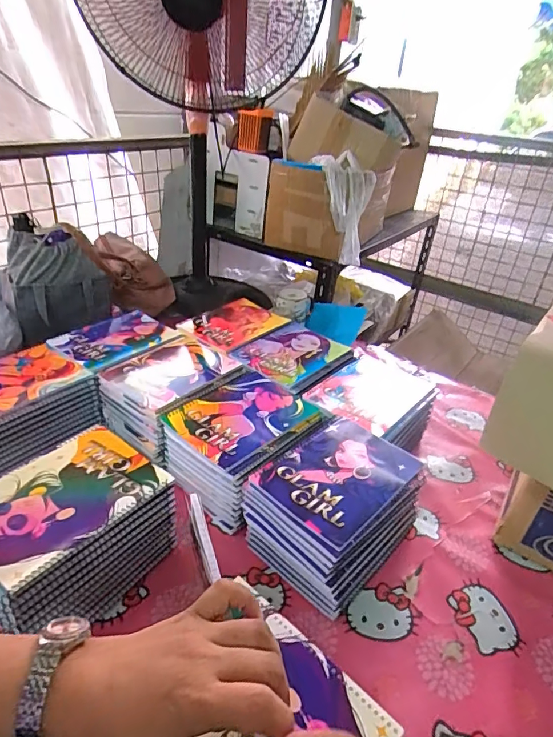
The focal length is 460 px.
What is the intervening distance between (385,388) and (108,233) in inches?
32.99

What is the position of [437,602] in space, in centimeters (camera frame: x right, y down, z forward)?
(20.5, 29.8, 58.2)

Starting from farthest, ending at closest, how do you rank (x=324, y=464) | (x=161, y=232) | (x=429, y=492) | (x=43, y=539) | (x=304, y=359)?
1. (x=161, y=232)
2. (x=304, y=359)
3. (x=429, y=492)
4. (x=324, y=464)
5. (x=43, y=539)

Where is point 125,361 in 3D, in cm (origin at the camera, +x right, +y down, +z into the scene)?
(-26.4, -1.3, 80.4)

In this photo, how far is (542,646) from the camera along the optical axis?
543mm

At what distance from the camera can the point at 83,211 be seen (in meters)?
1.138

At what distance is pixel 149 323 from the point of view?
3.023 ft

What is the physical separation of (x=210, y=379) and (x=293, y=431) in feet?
0.602

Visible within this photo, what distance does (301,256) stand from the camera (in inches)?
47.97

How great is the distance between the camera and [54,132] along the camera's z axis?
56.00 inches

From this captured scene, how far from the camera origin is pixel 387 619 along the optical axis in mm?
561

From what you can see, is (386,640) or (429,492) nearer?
(386,640)

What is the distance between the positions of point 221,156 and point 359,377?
796 mm

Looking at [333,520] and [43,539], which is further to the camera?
[333,520]

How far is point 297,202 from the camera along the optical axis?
1.132m

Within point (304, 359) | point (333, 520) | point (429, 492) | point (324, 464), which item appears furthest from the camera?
point (304, 359)

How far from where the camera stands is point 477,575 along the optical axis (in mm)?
618

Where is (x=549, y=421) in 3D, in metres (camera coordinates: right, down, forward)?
(0.311, 0.061, 0.521)

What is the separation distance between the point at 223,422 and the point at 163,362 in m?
0.191

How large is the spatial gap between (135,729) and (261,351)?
658 millimetres

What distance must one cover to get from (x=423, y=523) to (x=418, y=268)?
1.398 meters

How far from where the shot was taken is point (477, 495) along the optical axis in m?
0.745

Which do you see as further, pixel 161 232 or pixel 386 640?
pixel 161 232
